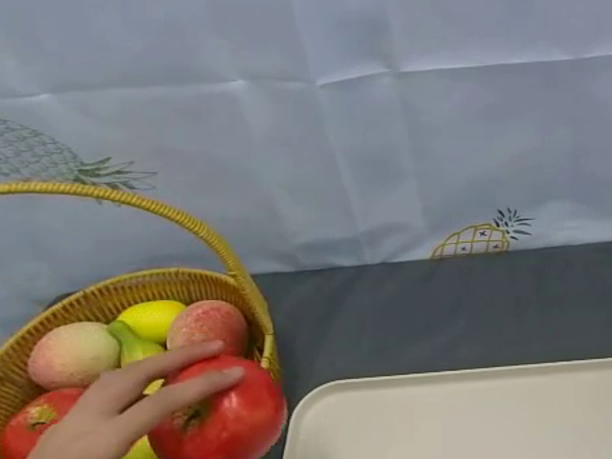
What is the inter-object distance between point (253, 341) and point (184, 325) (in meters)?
0.08

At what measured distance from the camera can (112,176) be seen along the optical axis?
0.66 metres

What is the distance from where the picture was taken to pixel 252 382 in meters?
0.41

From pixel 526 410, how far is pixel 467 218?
0.25m

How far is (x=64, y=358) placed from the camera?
63.2 cm

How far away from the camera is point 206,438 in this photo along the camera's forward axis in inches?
15.93

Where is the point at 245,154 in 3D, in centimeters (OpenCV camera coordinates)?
(-5.3, -7.9, 62.2)

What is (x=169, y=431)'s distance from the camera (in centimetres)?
41.5

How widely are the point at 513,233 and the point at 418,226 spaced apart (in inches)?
4.36

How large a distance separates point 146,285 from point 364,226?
0.23m

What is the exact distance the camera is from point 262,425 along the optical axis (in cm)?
41.0

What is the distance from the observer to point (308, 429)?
0.57m

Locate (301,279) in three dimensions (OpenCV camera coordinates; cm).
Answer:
(-0.3, 6.5, 75.7)

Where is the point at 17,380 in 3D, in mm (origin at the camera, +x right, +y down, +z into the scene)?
(-250, 153, 651)

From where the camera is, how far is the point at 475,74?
1.769 ft

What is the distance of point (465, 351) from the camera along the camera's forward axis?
23.56 inches
